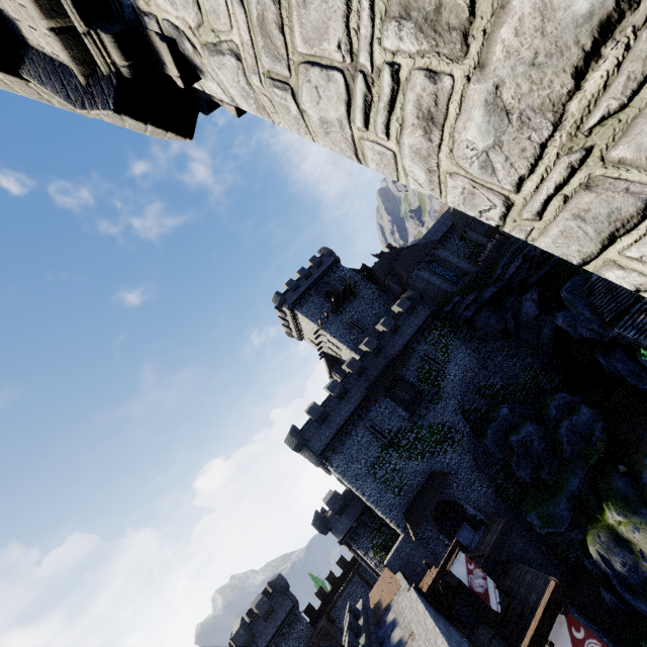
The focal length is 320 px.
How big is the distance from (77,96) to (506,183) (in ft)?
13.5

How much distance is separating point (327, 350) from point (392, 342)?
50.3 ft

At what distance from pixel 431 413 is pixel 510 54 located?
32.7 m

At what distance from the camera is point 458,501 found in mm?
27375

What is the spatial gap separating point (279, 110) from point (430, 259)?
3952 centimetres

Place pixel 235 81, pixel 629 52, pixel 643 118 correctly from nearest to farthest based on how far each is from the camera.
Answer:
pixel 629 52 < pixel 643 118 < pixel 235 81

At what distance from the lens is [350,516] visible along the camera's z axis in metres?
31.4

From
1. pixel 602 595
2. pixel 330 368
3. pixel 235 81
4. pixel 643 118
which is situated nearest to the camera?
pixel 643 118

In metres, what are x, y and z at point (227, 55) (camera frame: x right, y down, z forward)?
(-0.65, -1.84, 2.21)

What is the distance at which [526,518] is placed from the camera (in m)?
26.0

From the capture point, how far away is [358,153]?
2240mm

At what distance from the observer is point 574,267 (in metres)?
29.4

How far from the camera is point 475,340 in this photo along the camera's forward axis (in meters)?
33.9

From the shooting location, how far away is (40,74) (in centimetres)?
356

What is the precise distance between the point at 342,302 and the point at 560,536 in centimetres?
3082

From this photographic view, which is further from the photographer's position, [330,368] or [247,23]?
[330,368]

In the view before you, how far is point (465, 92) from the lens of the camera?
1419 mm

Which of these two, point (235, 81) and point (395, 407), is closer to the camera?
point (235, 81)

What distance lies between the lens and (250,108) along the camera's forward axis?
2.71 m

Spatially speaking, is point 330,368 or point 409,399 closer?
point 409,399

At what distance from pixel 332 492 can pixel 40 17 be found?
116ft

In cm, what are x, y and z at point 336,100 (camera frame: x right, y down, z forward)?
(7, -131, 190)

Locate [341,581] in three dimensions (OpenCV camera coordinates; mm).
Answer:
(2088, 30490, 38188)
